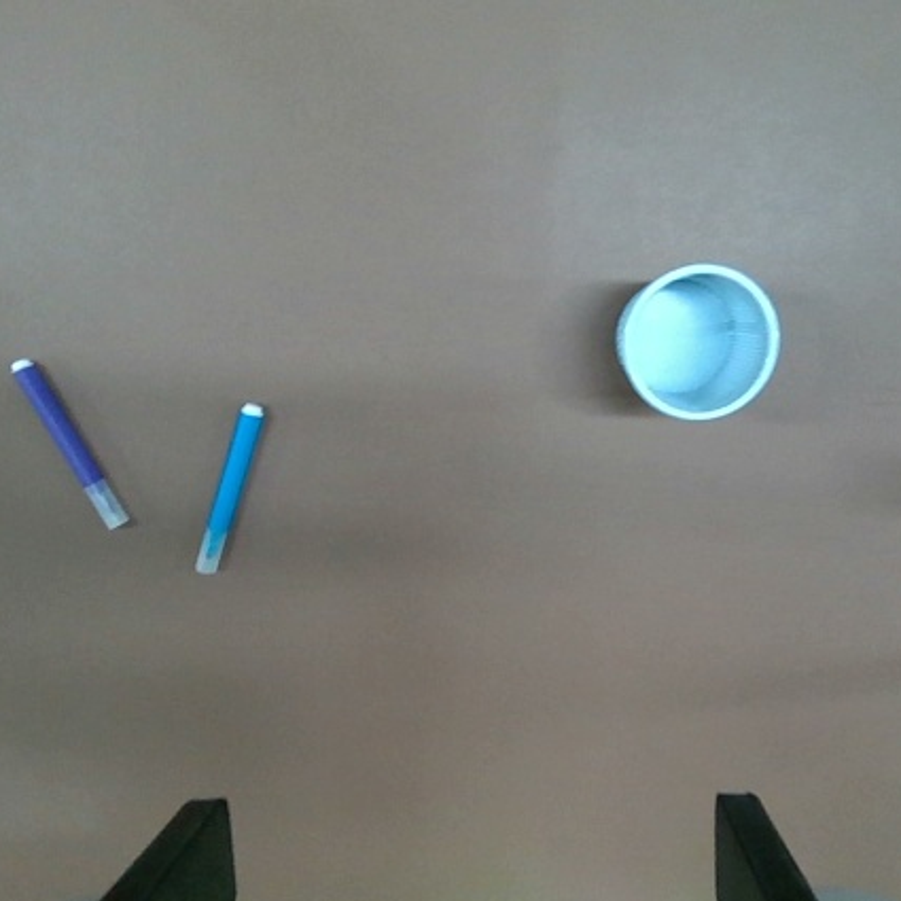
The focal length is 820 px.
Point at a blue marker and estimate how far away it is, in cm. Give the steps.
Position in the image: (26, 372)
Opposite edges: (20, 361), (121, 525)
Apparent size = sqrt((121 - 20)^2 + (525 - 361)^2) = 193 px
Actual size: about 13.3 cm
Distance = focal length * actual size / apparent size = 820 * 13.3 / 193 = 56.5 cm
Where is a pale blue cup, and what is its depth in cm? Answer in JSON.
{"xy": [700, 327], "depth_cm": 56.5}
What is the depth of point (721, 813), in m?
0.147
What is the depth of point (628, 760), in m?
0.660
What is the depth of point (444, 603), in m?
0.626
